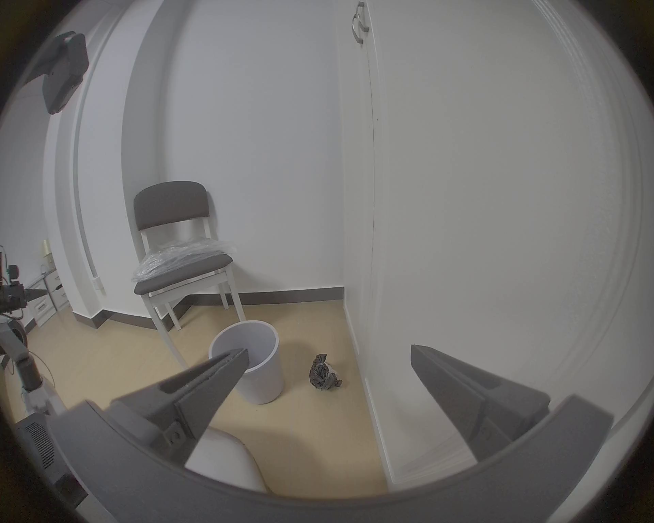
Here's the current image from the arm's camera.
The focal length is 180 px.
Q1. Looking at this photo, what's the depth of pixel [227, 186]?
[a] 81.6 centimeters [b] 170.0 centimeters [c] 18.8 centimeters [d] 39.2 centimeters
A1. a

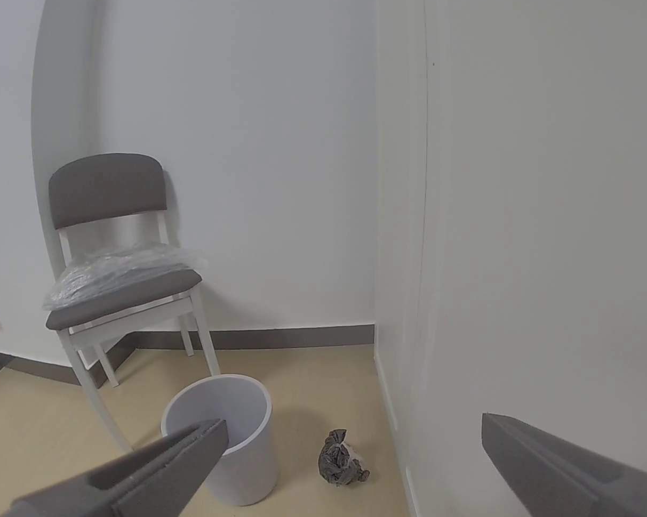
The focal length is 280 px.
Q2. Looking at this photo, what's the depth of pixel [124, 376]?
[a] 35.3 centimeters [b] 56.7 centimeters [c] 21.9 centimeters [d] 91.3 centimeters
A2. d

